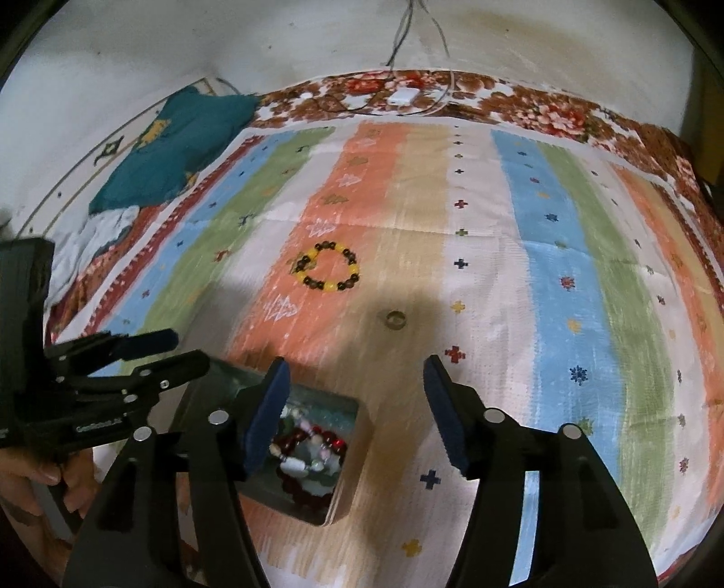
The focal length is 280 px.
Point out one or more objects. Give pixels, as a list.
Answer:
- stained plaster wall (543, 40)

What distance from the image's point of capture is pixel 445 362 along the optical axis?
0.242 meters

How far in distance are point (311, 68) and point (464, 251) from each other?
100.9 cm

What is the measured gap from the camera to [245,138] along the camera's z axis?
697 millimetres

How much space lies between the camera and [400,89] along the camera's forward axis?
71.9cm

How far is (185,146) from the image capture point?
58.4cm

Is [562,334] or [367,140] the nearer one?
[562,334]

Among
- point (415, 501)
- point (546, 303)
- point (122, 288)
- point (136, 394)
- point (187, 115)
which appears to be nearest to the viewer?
point (136, 394)

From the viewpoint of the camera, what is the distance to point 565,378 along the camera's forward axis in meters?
0.208

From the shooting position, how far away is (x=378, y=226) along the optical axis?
0.368 meters

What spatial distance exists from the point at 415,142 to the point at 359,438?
0.554 metres

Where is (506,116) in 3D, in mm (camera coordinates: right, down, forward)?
(401, -495, 569)

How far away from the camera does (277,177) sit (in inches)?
19.87

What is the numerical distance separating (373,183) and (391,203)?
0.069 metres

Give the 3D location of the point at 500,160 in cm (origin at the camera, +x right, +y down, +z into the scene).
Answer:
(27.1, -26.2, 44.4)

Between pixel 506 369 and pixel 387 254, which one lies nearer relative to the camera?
pixel 506 369

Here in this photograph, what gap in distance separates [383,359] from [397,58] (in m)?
1.008

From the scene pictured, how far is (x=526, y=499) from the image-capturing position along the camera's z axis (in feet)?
0.495
